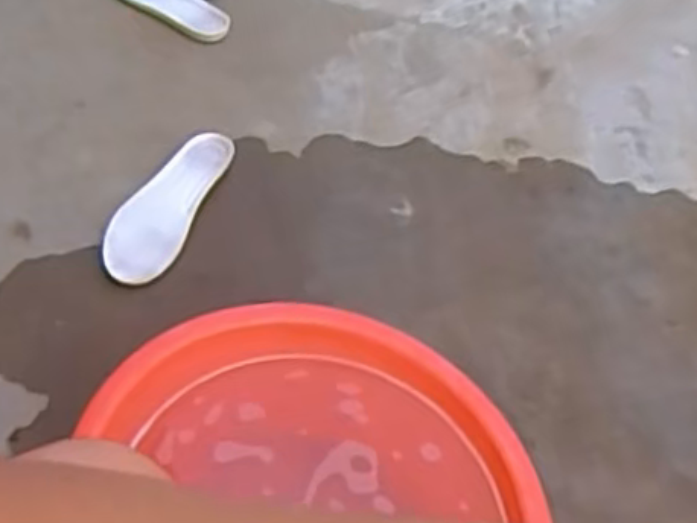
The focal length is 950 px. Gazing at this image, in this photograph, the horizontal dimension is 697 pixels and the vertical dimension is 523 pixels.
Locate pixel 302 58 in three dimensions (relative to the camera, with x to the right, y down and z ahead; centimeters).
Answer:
(-6.3, -26.7, 124.3)

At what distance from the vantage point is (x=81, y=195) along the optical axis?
1.052m

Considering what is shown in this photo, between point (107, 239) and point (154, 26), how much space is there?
39.7cm

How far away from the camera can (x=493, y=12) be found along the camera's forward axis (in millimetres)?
1355

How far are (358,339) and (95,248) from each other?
0.327 m

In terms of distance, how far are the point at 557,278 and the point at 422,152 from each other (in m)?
0.221

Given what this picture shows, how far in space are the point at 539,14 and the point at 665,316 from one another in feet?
1.654

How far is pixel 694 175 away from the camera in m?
1.202

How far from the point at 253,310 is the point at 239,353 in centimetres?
4.1

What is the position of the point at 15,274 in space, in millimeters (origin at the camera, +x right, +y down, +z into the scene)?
(-350, 14, 962)

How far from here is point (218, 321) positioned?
2.690 ft

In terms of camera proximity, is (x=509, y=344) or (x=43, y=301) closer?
(x=43, y=301)

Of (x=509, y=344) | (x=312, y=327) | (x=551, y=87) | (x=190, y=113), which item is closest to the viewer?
(x=312, y=327)

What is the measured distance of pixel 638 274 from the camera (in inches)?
42.95

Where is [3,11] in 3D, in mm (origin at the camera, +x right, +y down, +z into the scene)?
(-486, -355, 1271)

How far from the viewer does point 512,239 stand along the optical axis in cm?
109.2

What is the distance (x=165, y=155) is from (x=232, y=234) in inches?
5.41

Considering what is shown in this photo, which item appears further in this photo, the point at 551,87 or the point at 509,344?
the point at 551,87

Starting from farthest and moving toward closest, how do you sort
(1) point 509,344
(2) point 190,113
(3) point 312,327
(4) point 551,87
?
(4) point 551,87 > (2) point 190,113 > (1) point 509,344 > (3) point 312,327

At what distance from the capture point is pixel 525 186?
1.156 m

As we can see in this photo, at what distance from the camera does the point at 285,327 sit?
0.841m

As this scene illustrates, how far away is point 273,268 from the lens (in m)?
1.021
